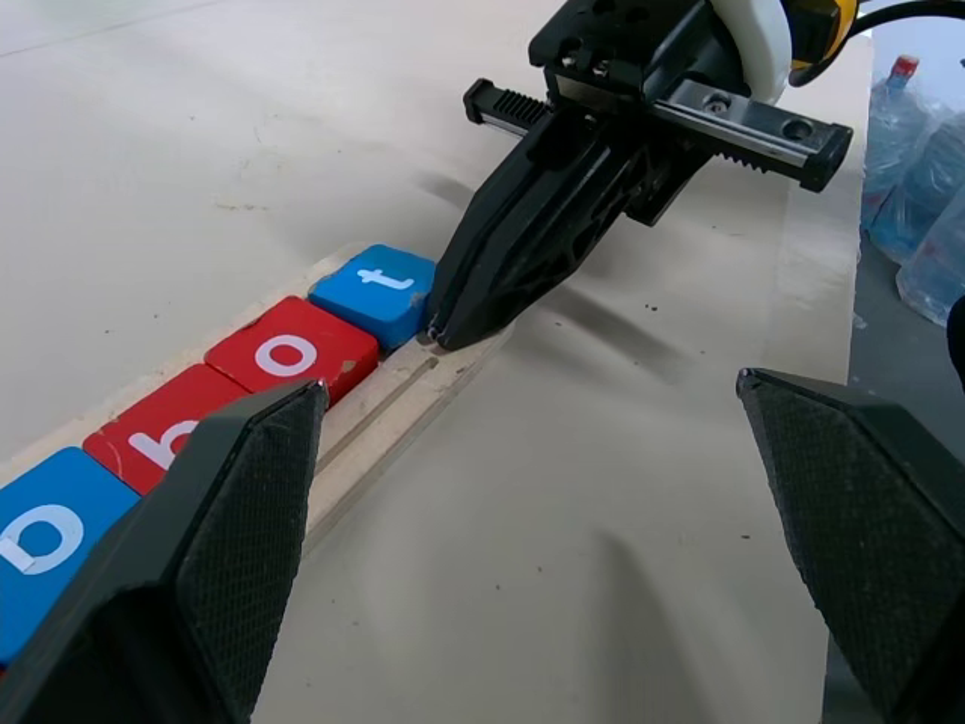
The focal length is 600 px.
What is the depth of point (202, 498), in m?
0.064
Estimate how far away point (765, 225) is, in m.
0.246
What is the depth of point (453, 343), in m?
0.164
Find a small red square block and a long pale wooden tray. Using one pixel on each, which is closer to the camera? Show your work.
Small red square block: pixel (139, 444), depth ≈ 12.7 cm
Long pale wooden tray: pixel (383, 414), depth ≈ 15.1 cm
Depths: 12.7 < 15.1
Closer: small red square block
